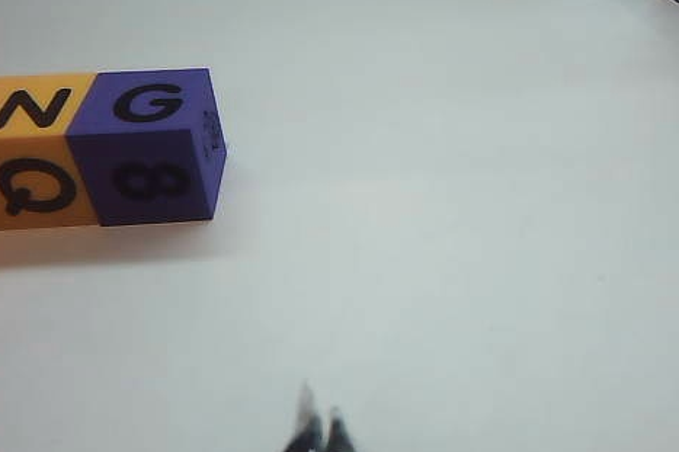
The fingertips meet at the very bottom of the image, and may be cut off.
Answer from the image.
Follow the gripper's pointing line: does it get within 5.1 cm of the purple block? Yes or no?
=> No
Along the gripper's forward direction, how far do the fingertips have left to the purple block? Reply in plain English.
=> 17.5 cm ahead.
